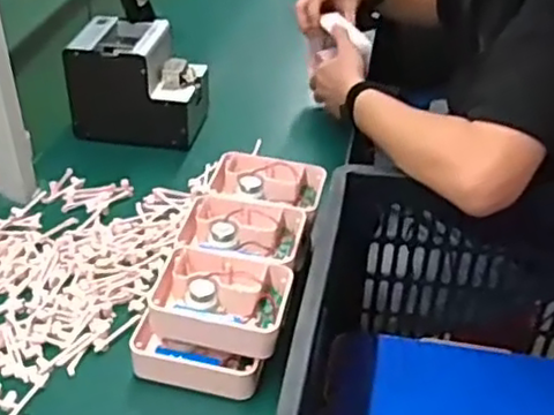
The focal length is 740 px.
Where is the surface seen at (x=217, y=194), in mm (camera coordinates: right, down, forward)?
(-71, -14, 854)

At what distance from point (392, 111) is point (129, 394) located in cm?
46.3

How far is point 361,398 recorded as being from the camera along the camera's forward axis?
3.071 feet

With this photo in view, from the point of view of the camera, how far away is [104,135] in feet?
3.56

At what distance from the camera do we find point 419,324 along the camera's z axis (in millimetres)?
1047

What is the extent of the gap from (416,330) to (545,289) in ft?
0.57

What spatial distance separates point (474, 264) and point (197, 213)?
1.219 feet

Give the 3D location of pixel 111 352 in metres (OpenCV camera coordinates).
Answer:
(-0.174, 0.152, 0.750)

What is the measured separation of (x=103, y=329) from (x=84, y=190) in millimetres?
270

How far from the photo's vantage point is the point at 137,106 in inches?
41.46

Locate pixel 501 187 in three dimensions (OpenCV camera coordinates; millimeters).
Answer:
(233, -19, 827)

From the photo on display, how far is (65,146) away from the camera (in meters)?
1.08

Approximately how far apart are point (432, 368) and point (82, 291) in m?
0.48

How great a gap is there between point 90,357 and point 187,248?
153 mm

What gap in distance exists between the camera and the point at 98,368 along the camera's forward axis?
73.3 cm

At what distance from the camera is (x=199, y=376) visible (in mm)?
713

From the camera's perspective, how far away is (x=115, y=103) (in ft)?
3.46

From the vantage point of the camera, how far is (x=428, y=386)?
0.98 metres
